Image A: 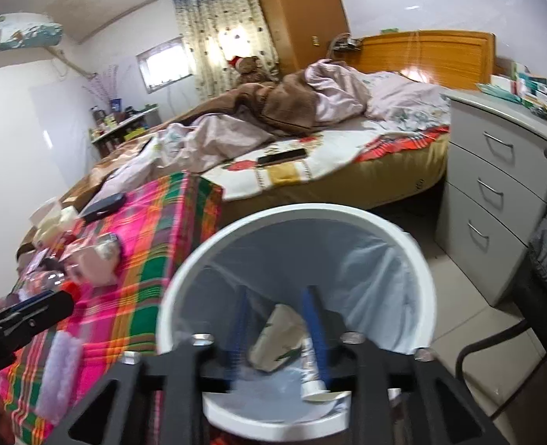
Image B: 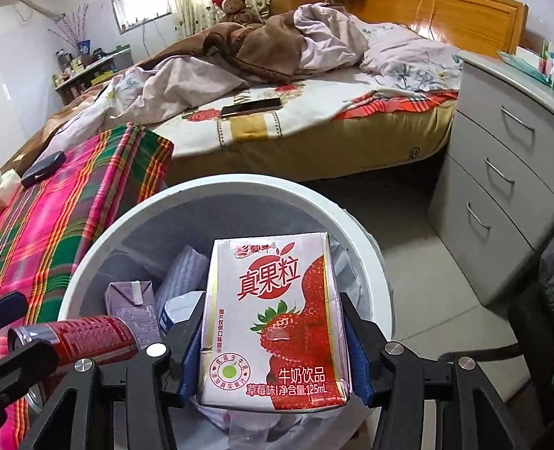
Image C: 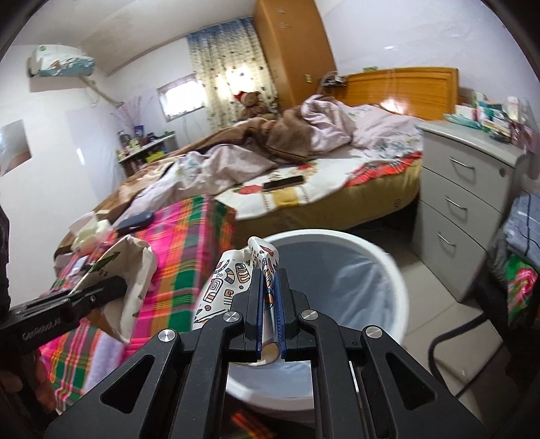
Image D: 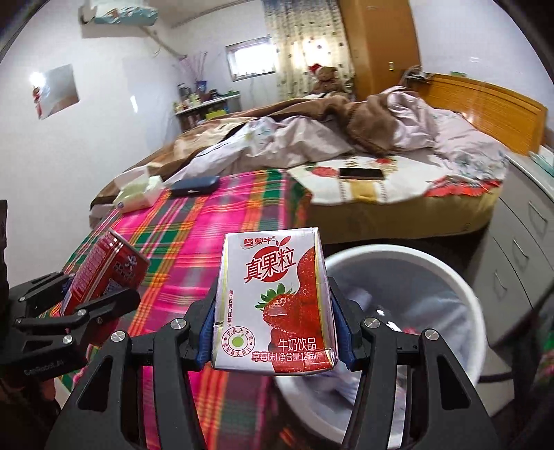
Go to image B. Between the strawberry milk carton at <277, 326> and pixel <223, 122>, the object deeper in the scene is pixel <223, 122>.
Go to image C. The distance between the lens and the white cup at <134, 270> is 150 millimetres.
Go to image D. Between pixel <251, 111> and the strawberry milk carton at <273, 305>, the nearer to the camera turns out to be the strawberry milk carton at <273, 305>.
